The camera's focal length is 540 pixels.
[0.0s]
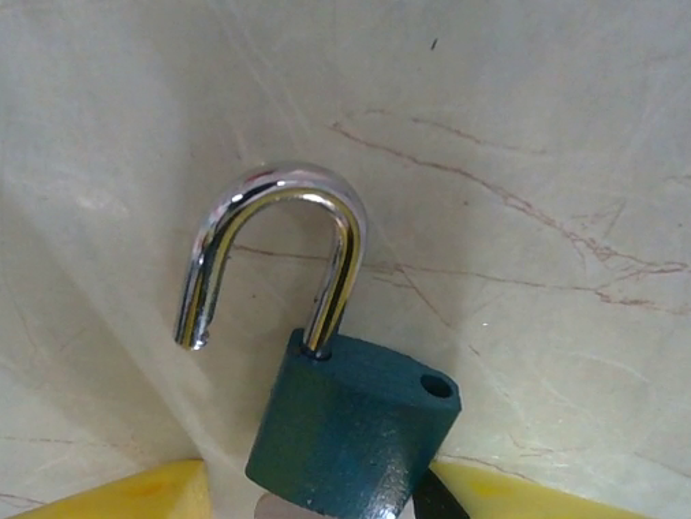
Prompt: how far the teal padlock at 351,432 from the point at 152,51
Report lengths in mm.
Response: approx. 53mm

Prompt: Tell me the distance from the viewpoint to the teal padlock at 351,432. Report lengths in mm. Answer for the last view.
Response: approx. 71mm

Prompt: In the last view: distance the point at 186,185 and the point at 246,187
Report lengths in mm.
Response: approx. 8mm

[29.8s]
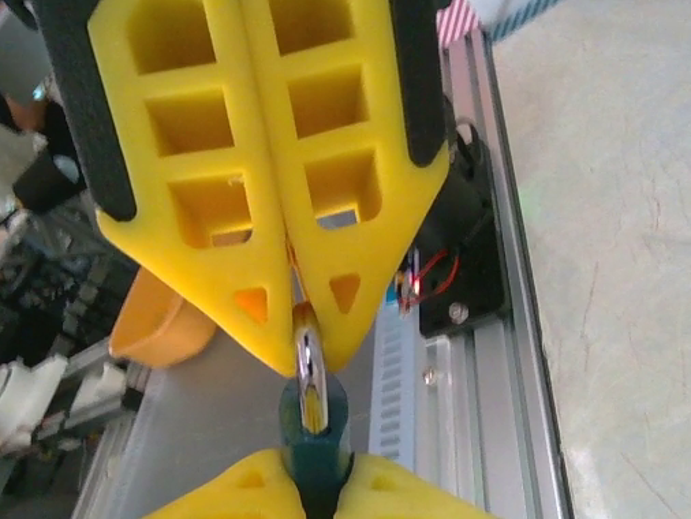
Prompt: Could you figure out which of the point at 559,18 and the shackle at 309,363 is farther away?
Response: the point at 559,18

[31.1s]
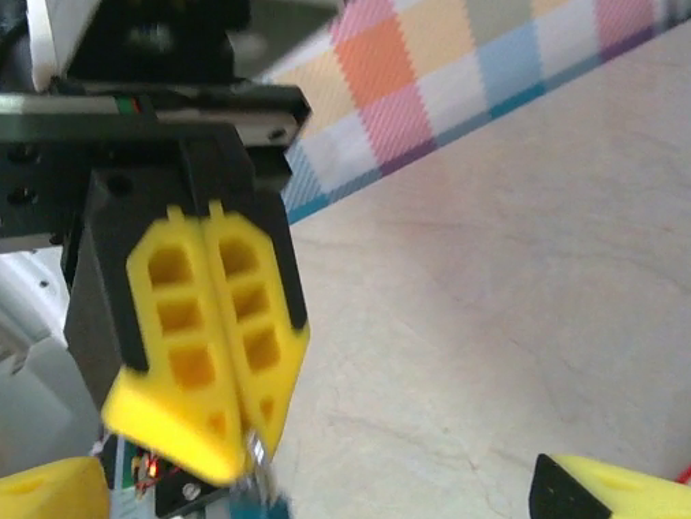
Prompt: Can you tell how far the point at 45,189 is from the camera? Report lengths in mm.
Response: approx. 124mm

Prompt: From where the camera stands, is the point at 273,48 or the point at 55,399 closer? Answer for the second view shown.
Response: the point at 273,48

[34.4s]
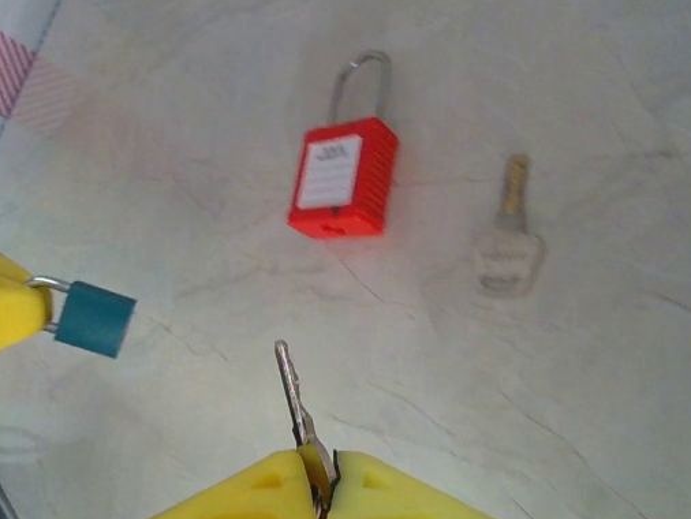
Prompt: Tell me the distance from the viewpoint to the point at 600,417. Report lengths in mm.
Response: approx. 158mm

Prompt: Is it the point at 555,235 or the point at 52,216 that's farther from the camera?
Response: the point at 52,216

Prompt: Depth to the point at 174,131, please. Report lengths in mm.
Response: approx. 350mm

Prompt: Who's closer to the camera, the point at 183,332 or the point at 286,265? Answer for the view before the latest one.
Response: the point at 183,332

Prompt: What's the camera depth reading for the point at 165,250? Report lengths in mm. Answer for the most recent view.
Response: approx. 312mm

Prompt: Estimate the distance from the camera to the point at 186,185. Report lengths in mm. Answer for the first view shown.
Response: approx. 66mm

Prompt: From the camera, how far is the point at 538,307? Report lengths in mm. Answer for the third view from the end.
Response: approx. 361mm

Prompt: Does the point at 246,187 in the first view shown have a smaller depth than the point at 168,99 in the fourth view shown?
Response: yes

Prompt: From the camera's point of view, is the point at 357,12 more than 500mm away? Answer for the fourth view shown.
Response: no

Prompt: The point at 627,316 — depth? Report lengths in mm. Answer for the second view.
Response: approx. 317mm

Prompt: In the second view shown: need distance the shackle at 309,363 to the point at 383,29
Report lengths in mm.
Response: approx. 47mm

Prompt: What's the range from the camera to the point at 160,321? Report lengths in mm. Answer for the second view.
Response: approx. 727mm

